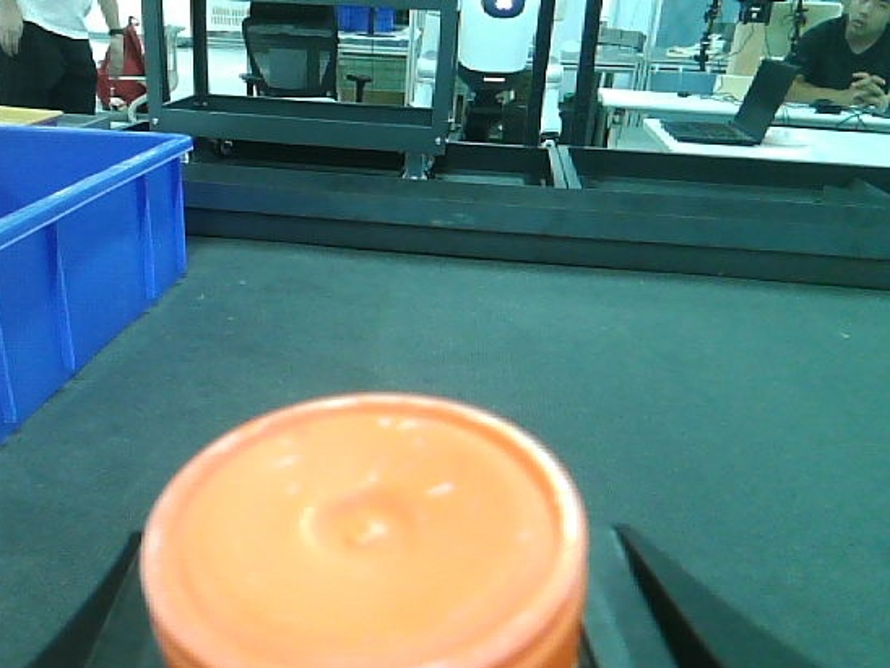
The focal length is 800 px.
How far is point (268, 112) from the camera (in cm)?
187.5
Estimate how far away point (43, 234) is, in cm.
66.4
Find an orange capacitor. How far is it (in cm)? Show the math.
Position in the image: (356, 636)
Opposite edges: (142, 586), (585, 586)
Size in the image = 585 - 142 = 443 px
True size ≈ 4.5 cm
Distance = focal length × true size / size in the image = 800 × 4.5 / 443 = 8.1 cm
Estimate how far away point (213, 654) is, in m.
0.074
